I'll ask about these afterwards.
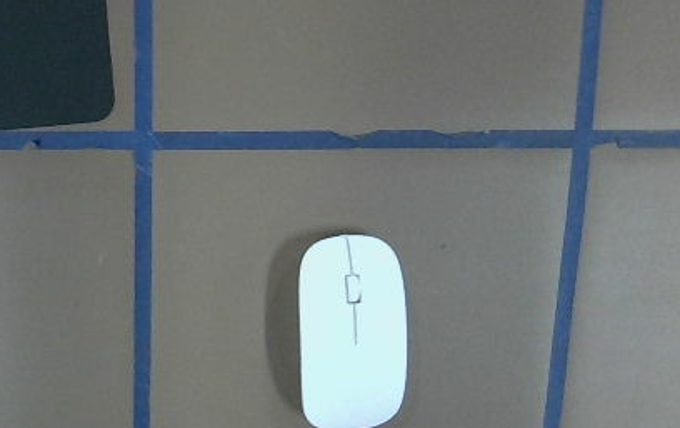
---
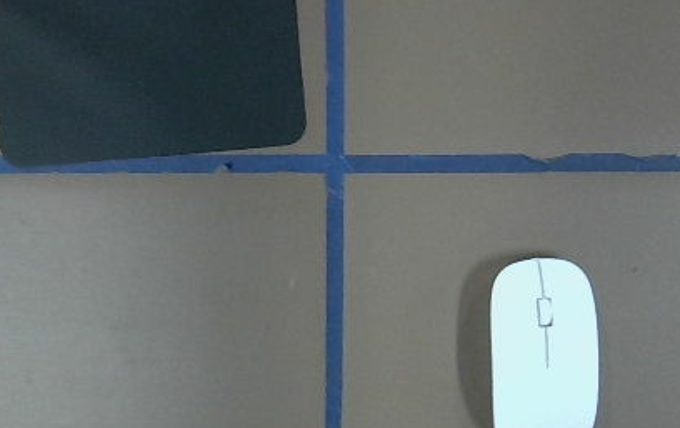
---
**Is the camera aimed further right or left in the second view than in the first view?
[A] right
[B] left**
[B] left

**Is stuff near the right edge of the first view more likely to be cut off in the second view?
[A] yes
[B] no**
[A] yes

